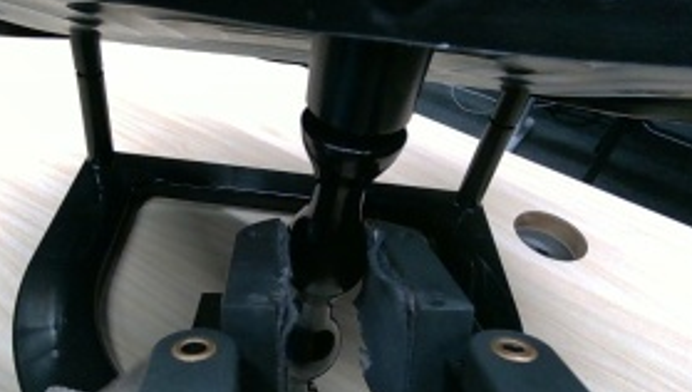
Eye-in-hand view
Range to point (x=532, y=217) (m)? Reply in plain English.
Measured from the camera, point (x=532, y=217) is 0.411 m away.
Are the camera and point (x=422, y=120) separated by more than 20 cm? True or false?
True
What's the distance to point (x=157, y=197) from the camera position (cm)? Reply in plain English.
Point (x=157, y=197) has a depth from the camera of 34.1 cm.
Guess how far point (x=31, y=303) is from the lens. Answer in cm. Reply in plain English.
The camera is separated from point (x=31, y=303) by 24.6 cm.
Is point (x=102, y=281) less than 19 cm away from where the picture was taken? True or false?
False
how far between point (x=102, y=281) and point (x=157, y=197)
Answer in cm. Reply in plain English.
A straight line from point (x=102, y=281) to point (x=157, y=197) would be 8.0 cm long.
